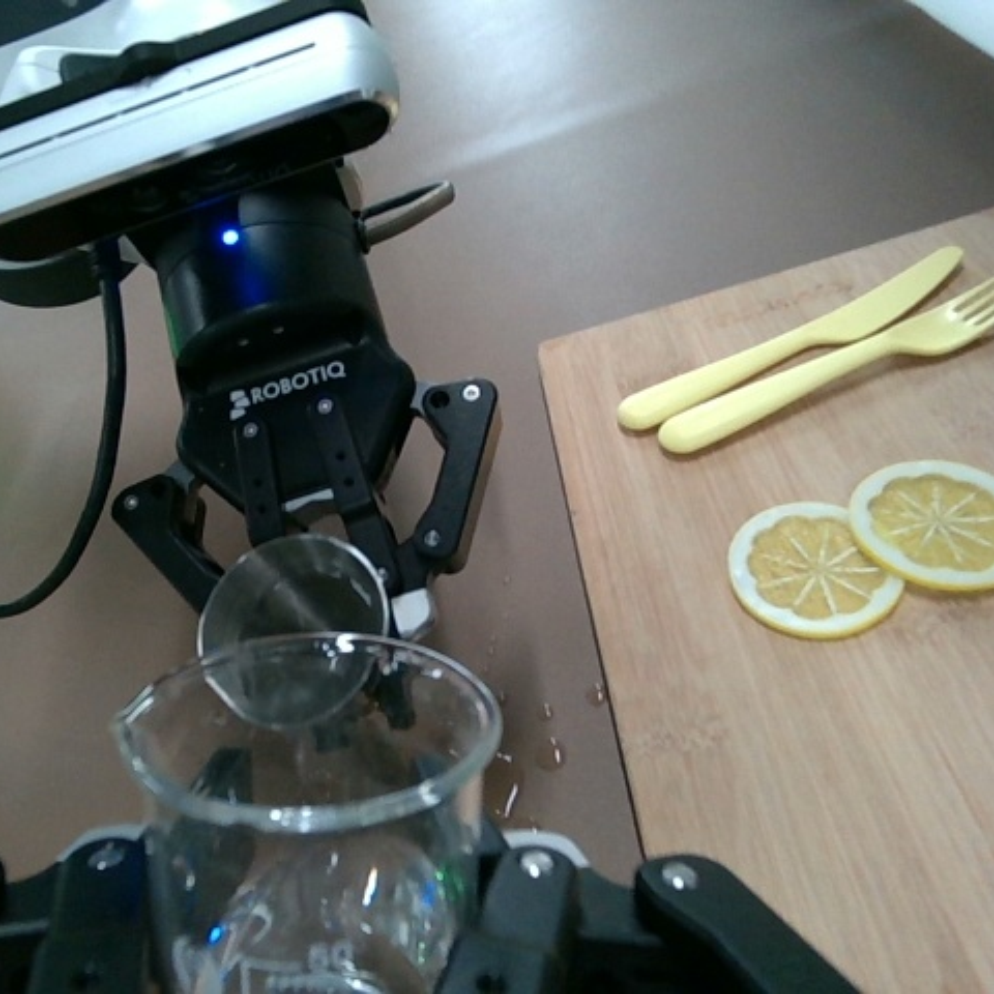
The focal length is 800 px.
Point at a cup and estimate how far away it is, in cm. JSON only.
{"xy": [309, 767], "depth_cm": 14.4}
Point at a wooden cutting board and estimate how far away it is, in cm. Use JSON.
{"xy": [862, 775], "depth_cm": 24.2}
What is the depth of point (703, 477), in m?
0.337
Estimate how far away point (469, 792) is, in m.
0.108
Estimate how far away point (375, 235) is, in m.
0.295
